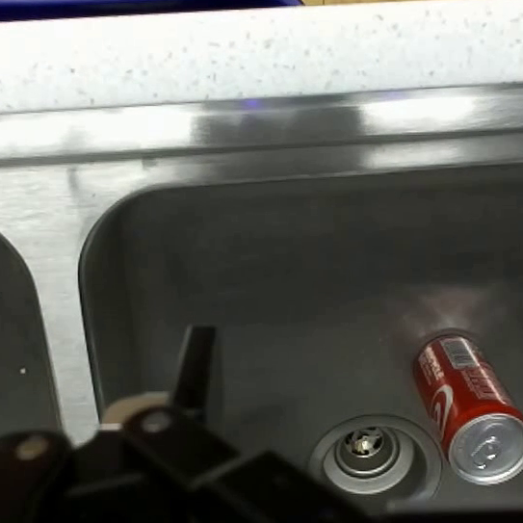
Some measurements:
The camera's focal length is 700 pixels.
<question>Does the width of the can at (468, 391) exceed 3.7 centimetres?</question>
<answer>Yes</answer>
<question>How much does the can at (468, 391) measure along its longest side?</question>
<answer>11.4 centimetres</answer>
<question>How far is the can at (468, 391) from where the picture was taken?</question>
<answer>46.6 centimetres</answer>
